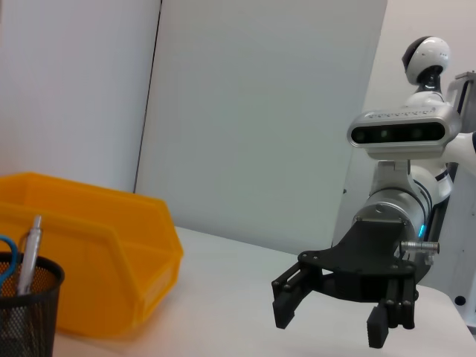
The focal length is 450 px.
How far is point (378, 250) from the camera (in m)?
0.409
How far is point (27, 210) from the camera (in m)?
0.421
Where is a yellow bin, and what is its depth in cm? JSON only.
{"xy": [90, 253], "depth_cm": 42.1}
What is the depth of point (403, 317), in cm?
34.7
